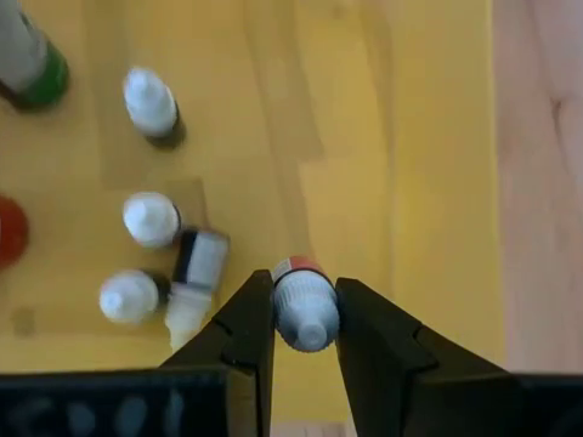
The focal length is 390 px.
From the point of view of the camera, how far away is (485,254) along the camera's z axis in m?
0.187

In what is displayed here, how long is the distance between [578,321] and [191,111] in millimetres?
205

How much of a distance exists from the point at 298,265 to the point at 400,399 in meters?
0.048

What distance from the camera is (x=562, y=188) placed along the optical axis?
0.196 meters

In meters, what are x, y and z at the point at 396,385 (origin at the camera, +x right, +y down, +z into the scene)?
(0.019, 0.030, 0.070)

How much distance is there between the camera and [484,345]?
0.181 meters

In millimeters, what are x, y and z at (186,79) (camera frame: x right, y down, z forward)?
(-49, -65, 181)

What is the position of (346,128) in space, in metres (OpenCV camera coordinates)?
(0.026, -0.043, 0.187)

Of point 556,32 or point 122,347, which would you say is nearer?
point 122,347

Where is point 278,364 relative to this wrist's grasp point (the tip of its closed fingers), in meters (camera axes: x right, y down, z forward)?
(-0.011, 0.043, 0.059)

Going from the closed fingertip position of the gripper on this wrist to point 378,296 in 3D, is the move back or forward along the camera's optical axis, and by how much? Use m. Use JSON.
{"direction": "back", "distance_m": 0.019}

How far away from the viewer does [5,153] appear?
0.548 feet

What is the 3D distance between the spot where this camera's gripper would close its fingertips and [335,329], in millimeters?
20

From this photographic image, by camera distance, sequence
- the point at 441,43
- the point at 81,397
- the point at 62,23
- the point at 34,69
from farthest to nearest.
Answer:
the point at 441,43 > the point at 62,23 > the point at 34,69 > the point at 81,397

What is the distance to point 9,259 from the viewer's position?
0.153 m

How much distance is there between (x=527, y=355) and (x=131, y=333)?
0.581ft

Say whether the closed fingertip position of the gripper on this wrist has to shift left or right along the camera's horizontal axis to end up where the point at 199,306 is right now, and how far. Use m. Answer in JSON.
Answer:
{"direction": "left", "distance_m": 0.041}

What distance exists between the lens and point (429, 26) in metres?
0.198

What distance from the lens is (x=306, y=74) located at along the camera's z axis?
0.618 feet

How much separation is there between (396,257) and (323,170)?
0.052 metres

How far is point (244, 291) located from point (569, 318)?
0.567 ft

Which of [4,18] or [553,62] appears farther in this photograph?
[553,62]

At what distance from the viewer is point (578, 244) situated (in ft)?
0.632

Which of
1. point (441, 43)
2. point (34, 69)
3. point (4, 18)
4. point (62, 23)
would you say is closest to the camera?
point (4, 18)

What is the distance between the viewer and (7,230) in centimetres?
14.7

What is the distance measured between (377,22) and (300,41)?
0.131 feet

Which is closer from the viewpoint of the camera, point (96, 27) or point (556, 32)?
point (96, 27)
